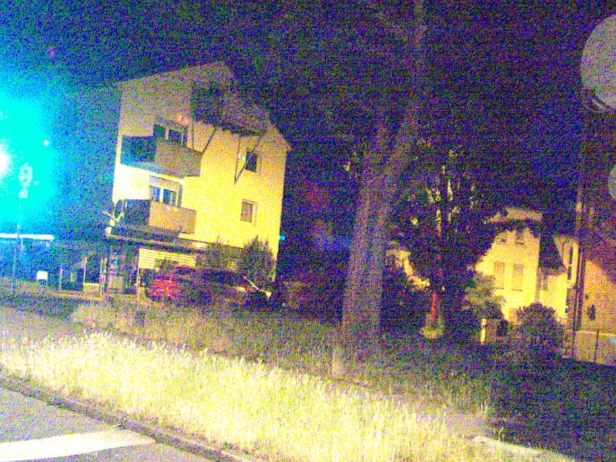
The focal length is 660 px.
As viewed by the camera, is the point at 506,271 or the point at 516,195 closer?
the point at 516,195

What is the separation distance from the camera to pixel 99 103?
3244cm

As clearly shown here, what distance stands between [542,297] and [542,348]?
29446mm

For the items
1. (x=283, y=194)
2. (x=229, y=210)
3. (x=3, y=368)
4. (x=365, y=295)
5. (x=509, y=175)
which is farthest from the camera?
(x=283, y=194)

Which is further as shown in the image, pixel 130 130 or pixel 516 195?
pixel 130 130

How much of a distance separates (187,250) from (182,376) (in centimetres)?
2697

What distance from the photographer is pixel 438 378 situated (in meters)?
9.87

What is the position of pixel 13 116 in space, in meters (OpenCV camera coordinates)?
(-14.68, -5.44, 37.06)

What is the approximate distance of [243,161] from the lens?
3704cm

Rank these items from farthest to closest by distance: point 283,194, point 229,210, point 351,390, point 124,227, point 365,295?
point 283,194
point 229,210
point 124,227
point 365,295
point 351,390

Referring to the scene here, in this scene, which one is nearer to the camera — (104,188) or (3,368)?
(3,368)

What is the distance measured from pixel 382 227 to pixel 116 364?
5889 millimetres

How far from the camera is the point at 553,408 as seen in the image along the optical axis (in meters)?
8.21

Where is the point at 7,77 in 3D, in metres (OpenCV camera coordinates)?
(-15.79, -7.74, 39.35)

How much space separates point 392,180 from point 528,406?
493cm

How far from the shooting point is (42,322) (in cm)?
1331

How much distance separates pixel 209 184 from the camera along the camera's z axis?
3523 centimetres

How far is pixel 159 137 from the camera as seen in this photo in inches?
1482

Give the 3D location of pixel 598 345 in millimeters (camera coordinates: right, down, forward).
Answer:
(7709, 2907, 16610)

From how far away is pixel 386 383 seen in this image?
949 centimetres

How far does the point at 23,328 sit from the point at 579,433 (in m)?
9.31

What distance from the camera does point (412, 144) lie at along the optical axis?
456 inches

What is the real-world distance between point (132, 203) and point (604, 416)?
25903 millimetres
